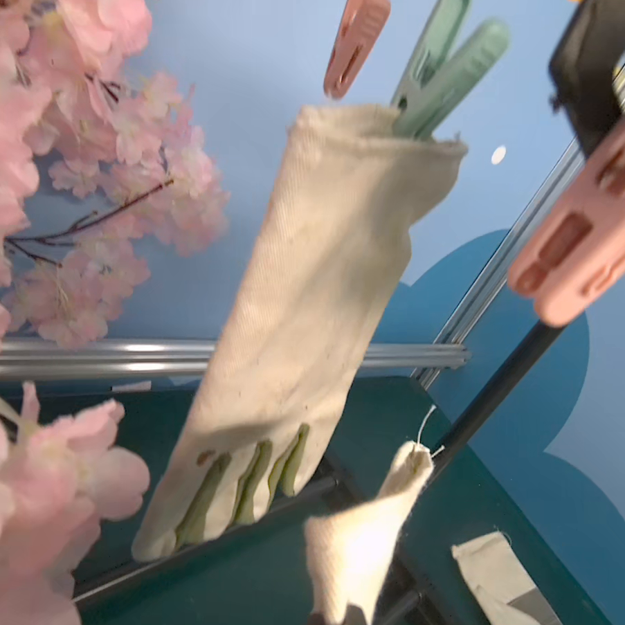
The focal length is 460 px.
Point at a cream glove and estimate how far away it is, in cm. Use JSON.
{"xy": [361, 182], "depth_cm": 14.9}
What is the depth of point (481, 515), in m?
0.715
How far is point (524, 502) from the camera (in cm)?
82.2
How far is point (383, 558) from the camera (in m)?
0.100
